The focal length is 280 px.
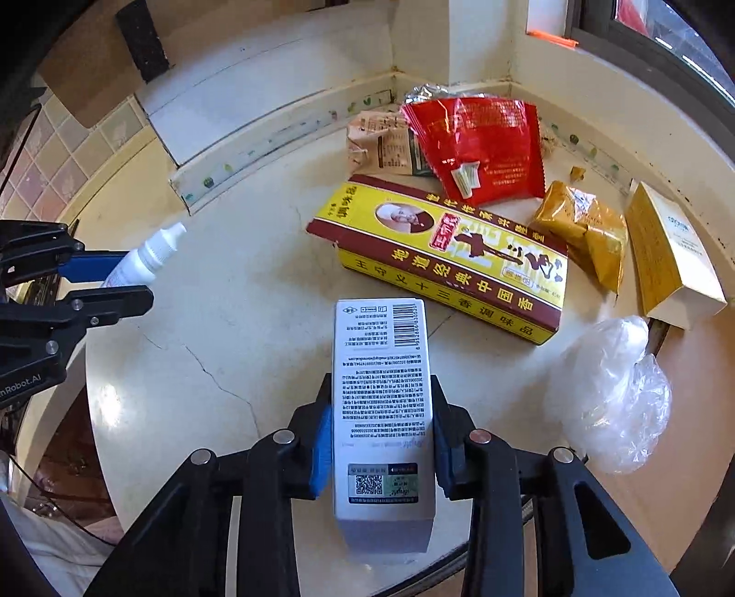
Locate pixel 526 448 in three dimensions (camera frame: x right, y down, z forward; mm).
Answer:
(70, 63, 110)

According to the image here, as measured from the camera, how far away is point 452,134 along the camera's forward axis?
0.14 metres

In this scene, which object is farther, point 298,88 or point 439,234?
point 298,88

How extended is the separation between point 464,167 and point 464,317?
8.9 centimetres

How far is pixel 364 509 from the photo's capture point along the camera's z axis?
7.7 cm

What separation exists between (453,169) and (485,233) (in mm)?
48

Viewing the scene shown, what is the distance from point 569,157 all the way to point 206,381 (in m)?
0.35

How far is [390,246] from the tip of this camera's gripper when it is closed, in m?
0.07

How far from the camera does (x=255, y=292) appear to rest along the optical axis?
0.539 feet

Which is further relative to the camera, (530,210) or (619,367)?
(530,210)

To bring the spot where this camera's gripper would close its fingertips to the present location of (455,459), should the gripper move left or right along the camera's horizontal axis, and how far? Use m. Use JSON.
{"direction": "right", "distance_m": 0.021}

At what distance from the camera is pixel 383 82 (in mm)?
244

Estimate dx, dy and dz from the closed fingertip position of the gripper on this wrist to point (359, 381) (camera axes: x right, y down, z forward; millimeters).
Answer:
(-8, -13, -32)

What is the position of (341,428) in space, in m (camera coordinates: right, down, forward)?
(-0.012, 0.039, 0.090)

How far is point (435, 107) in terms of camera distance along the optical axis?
12.9cm

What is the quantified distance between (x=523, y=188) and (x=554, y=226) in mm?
52

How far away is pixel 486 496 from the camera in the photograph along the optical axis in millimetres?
54

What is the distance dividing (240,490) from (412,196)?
0.506 feet

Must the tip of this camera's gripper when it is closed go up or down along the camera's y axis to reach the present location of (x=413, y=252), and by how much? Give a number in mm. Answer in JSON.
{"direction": "up", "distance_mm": 66}

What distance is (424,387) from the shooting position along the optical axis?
9.4 cm

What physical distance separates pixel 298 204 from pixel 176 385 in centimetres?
15.4

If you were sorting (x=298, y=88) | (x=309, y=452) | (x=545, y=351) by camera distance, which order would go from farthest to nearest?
(x=298, y=88) > (x=545, y=351) > (x=309, y=452)

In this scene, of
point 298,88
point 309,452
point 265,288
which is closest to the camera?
point 309,452

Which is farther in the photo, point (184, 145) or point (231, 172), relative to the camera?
point (231, 172)

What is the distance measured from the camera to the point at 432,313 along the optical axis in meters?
0.14

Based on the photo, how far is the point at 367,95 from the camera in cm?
24.9

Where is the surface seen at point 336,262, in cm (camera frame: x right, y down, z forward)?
(-2.4, -3.1, 16.6)
